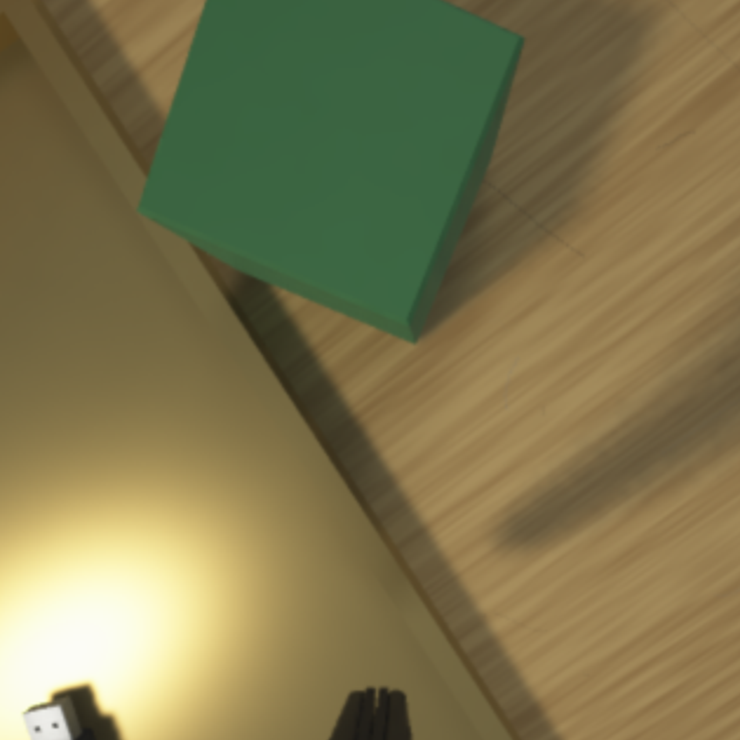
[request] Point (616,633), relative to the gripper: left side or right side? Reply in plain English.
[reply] Right, no doubt.
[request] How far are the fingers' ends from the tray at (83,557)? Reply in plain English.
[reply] I'd put it at 10.1 centimetres.
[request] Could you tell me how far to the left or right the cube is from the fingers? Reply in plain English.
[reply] 0.6 centimetres left.
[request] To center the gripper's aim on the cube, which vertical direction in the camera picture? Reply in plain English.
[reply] Looks like up.
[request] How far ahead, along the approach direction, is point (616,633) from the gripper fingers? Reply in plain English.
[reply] Approximately 4.3 centimetres.
